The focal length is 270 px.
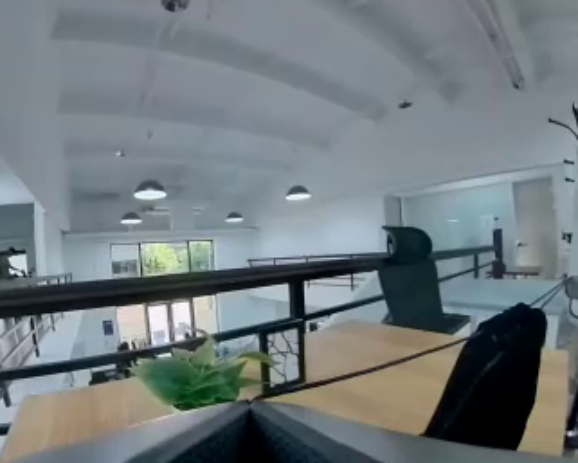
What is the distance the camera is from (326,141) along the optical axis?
19.671 feet

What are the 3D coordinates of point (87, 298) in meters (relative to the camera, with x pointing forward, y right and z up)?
(0.607, -0.552, -0.172)

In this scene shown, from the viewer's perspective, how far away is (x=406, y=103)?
3.89 metres

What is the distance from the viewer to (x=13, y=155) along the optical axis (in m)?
1.81

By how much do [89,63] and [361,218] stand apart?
551.6 centimetres

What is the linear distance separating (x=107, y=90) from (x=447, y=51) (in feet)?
15.26

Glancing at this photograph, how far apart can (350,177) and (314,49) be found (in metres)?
3.02

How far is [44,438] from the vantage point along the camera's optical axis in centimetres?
27.4

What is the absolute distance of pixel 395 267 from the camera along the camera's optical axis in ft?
3.74

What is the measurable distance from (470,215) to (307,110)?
353.1cm

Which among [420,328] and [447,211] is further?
[447,211]

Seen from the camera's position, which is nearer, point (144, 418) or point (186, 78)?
point (144, 418)

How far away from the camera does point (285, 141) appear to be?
5.63 m

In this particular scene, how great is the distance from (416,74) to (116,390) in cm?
501.1

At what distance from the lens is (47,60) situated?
2.04 metres

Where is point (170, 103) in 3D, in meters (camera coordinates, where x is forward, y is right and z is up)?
(3.798, -1.742, 2.015)

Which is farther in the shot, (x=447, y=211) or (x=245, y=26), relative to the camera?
(x=447, y=211)

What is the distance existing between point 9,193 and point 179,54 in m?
3.28

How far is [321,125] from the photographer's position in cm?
532.8

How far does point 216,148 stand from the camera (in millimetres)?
5297

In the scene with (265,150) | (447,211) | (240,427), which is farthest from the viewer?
(265,150)

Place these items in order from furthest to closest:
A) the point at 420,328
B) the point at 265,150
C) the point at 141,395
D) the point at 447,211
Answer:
the point at 265,150
the point at 447,211
the point at 420,328
the point at 141,395

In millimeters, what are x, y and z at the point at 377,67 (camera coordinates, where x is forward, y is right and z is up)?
(3846, 1354, 2451)
